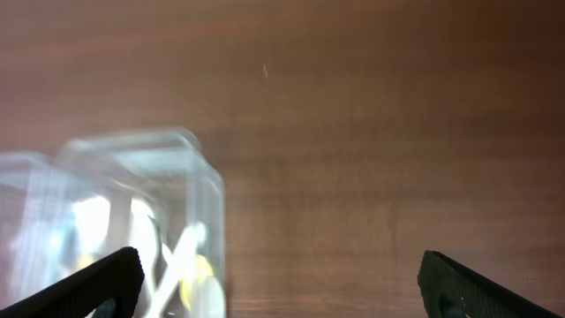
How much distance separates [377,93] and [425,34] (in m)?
0.10

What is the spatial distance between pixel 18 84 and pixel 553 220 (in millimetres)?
689

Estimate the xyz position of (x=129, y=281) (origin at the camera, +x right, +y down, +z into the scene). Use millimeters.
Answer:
(-46, 38, 87)

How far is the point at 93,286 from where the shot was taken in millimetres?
71

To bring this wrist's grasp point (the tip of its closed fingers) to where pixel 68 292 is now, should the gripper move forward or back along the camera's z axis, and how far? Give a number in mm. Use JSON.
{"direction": "back", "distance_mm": 31}

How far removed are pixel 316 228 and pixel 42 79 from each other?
44.6 centimetres

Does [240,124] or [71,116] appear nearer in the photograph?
[240,124]

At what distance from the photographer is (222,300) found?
0.960 feet

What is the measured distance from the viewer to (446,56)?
34.5 cm

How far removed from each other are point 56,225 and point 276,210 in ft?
0.88

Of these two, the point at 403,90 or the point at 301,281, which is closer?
the point at 301,281

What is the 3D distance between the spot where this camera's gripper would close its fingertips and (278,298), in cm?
21.9

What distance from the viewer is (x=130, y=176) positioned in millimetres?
332

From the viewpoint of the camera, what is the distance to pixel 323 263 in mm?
291

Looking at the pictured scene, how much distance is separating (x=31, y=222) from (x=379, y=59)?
473mm

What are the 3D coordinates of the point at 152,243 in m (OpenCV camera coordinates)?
(-0.140, 0.094, 0.314)

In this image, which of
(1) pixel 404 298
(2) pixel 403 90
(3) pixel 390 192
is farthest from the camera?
(2) pixel 403 90

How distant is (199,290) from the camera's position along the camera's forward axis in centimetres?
29.8

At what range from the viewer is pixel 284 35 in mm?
386

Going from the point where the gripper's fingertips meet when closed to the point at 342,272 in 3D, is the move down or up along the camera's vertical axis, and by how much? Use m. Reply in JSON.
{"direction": "down", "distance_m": 0.080}

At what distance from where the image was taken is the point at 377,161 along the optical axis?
0.32 meters

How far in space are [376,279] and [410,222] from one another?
0.222 feet

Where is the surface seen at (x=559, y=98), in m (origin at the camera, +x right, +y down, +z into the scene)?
(0.306, -0.065, 0.311)

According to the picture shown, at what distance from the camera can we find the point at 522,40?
0.34m

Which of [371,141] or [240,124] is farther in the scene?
[240,124]

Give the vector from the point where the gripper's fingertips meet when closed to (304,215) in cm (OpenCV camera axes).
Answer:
(2.7, 2.7, 21.4)

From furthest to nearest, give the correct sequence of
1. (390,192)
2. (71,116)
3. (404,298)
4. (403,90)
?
(71,116) → (403,90) → (390,192) → (404,298)
